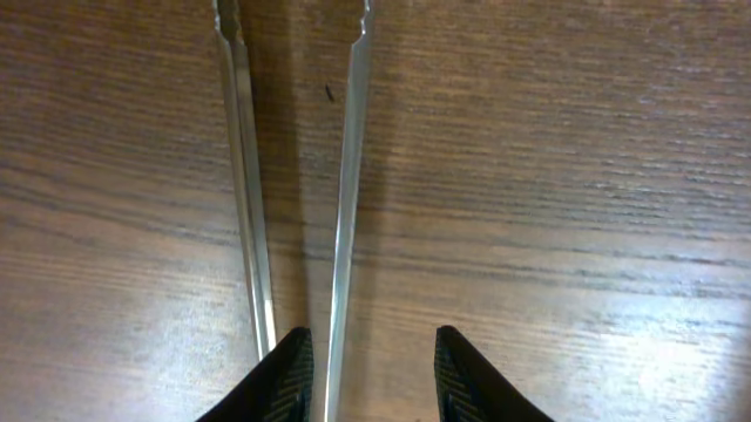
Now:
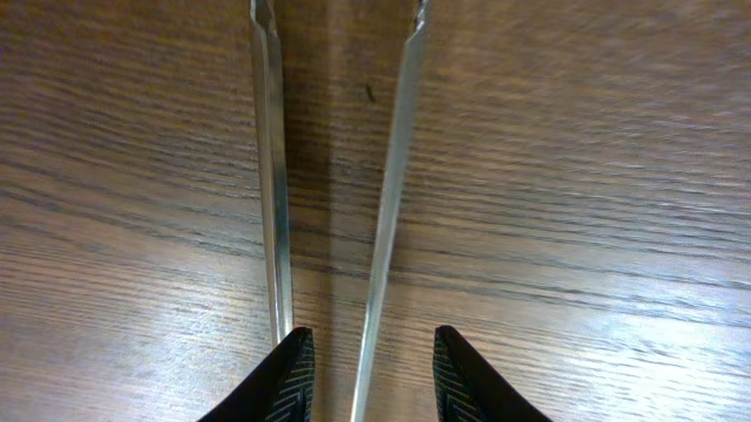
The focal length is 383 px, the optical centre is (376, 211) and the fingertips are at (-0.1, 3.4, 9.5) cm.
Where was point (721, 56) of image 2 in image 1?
[636, 51]
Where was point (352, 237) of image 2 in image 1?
[322, 225]
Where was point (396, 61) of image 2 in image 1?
[350, 64]
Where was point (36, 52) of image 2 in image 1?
[30, 65]
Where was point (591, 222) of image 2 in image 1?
[538, 204]
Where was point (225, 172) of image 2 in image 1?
[205, 169]
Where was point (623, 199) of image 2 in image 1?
[565, 182]
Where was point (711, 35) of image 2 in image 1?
[625, 32]
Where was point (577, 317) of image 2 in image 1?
[535, 292]
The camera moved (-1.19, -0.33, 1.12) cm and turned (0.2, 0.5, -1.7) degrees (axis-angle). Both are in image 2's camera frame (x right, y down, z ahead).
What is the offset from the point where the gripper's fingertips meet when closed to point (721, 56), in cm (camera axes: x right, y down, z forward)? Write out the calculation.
In image 1: (636, 51)
Lens distortion: small
Without the rotation = (636, 51) rotated by (-0.2, -0.5, 1.7) degrees = (635, 61)
Disparity in x = 635 - 721 = -86 px
Pixels from centre = 635 - 376 = 259 px
Depth = (focal length × move right - pixels from centre × move ahead) / disparity = (383 × (-1.19) - 259 × 1.12) / (-86) = (-455.77 - 290.08) / (-86) = -745.85 / (-86) = 8.7 cm
Right of the camera = (x - centre x) × depth / focal length = (721 - 376) × 8.7 / 383 = 7.8 cm
Down from the camera = (y - centre y) × depth / focal length = (56 - 211) × 8.7 / 383 = -3.5 cm
Offset = (right, down, depth) - fingertips = (7.8, -3.5, 8.7) - (-0.1, 3.4, 9.5) = (7.9, -6.9, -0.8) cm
If I closed now, would that point be between the fingertips? no
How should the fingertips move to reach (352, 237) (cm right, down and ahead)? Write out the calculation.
In image 1: (322, 225)
Lens distortion: small
Without the rotation = (322, 225) rotated by (-0.2, -0.5, 1.7) degrees = (318, 225)
Disparity in x = 318 - 352 = -34 px
Pixels from centre = 318 - 376 = -58 px
Depth = (focal length × move right - pixels from centre × move ahead) / disparity = (383 × (-1.19) - (-58) × 1.12) / (-34) = (-455.77 - (-64.96)) / (-34) = -390.81 / (-34) = 11.5 cm
Right of the camera = (x - centre x) × depth / focal length = (352 - 376) × 11.5 / 383 = -0.7 cm
Down from the camera = (y - centre y) × depth / focal length = (237 - 211) × 11.5 / 383 = 0.8 cm
Offset = (right, down, depth) - fingertips = (-0.7, 0.8, 11.5) - (-0.1, 3.4, 9.5) = (-0.6, -2.6, 2.0) cm
If I closed now, would that point be between the fingertips? no
